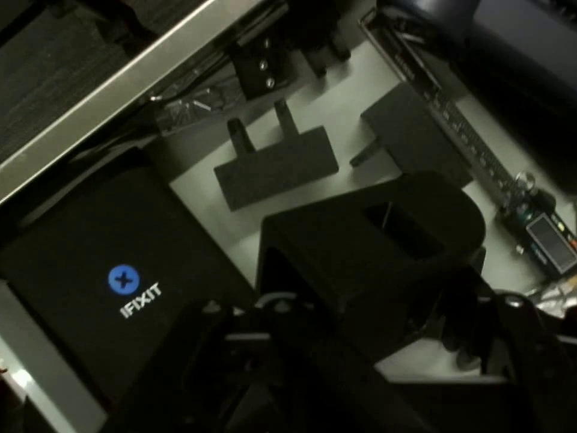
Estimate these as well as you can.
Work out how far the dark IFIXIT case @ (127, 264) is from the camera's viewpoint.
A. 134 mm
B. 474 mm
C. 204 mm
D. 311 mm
D.
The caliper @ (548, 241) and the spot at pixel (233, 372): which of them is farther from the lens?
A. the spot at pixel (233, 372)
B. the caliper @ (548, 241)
B.
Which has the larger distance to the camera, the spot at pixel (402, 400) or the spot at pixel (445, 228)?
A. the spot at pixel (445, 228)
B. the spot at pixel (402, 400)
A.
